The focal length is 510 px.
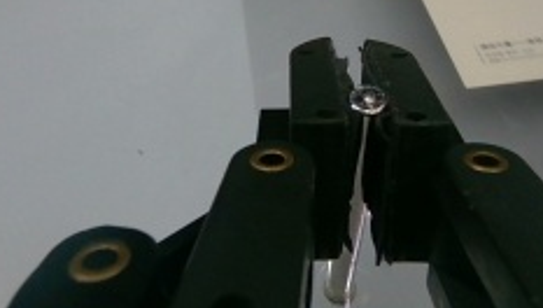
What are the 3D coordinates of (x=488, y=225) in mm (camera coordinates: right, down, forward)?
(28, 9, 63)

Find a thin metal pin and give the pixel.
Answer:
[364, 101]

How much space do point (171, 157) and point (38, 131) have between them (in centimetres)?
7.5

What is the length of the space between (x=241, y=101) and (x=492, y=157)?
6.68 inches

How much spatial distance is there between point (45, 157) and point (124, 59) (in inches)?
2.49

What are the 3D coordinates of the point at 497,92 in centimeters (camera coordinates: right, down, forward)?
(9.7, -2.6, 20.8)

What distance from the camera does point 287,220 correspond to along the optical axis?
6.7cm

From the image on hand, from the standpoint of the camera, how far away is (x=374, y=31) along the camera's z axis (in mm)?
242

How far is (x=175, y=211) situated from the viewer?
0.698 ft

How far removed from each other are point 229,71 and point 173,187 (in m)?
0.066

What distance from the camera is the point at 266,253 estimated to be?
62mm

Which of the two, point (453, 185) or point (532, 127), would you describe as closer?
point (453, 185)

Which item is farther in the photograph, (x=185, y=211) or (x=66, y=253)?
(x=185, y=211)

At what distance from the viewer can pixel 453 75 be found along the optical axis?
0.217 m

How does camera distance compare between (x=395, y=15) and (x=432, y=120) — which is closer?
(x=432, y=120)

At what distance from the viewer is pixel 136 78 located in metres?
0.261

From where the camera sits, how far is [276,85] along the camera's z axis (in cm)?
23.8

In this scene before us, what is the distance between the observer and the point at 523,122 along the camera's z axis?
0.197 meters
